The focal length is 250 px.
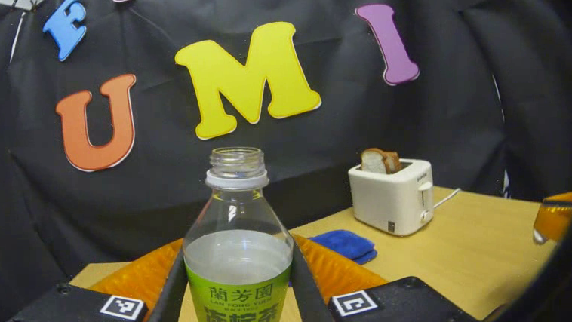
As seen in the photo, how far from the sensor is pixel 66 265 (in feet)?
1.581

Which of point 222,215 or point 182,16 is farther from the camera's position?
point 182,16

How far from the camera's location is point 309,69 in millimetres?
592

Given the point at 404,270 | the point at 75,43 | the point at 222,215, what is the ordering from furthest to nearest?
1. the point at 75,43
2. the point at 404,270
3. the point at 222,215

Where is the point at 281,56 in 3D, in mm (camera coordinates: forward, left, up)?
(565, 0, 301)

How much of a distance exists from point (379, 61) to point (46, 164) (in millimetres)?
1045

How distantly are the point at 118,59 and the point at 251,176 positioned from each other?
67.4 cm

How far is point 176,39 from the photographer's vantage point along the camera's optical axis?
1.661ft

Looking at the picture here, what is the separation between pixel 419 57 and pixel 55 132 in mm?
1130

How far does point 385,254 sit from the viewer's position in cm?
40.3

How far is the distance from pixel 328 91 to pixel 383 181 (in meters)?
0.307

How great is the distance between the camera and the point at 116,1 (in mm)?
469

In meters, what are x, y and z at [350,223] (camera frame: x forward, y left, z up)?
(0.577, -0.167, -0.178)

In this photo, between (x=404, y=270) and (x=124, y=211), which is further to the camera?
(x=124, y=211)

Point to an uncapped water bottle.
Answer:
(238,310)

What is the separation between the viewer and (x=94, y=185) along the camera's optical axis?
494mm

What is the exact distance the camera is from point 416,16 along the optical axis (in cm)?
58.2

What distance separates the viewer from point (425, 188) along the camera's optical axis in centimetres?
40.2
